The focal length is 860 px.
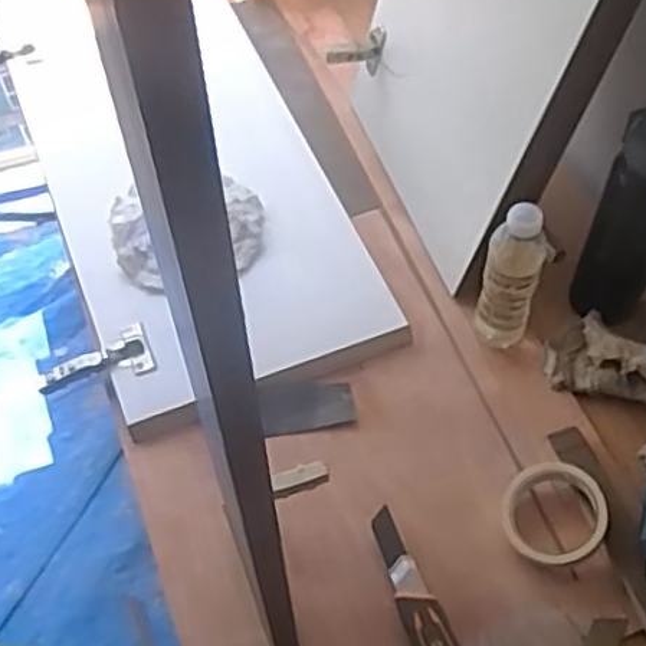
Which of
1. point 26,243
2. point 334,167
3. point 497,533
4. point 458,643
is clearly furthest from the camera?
point 26,243

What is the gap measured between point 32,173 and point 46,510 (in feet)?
2.522

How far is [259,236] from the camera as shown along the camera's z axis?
98.7 centimetres

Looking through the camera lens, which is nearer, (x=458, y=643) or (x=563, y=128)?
(x=458, y=643)

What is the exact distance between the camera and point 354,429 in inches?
34.45

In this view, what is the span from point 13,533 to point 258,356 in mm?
808

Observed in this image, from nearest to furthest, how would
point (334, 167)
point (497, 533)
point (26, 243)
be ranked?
point (497, 533) → point (334, 167) → point (26, 243)

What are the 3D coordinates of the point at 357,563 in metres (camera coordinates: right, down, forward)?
(0.032, 0.220, 0.778)

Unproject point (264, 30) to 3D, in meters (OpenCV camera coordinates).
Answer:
(-0.083, -0.417, 1.265)

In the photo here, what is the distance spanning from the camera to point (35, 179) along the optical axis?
1.895 meters

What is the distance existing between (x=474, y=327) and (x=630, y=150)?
25.0 centimetres

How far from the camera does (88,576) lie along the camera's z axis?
1.423m

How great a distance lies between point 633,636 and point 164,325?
556mm

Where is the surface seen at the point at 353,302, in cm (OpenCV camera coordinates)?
(3.3, -2.2, 94.7)

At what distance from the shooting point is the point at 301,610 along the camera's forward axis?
0.765 meters

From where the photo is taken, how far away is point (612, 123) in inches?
35.48

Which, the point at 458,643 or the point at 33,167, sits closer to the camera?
the point at 458,643

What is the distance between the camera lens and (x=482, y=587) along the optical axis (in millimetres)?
781

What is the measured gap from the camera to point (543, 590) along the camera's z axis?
2.534ft

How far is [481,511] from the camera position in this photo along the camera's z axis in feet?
2.686

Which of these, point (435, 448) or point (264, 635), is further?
point (435, 448)

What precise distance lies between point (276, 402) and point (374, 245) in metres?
0.233

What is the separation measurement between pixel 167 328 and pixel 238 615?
12.25 inches
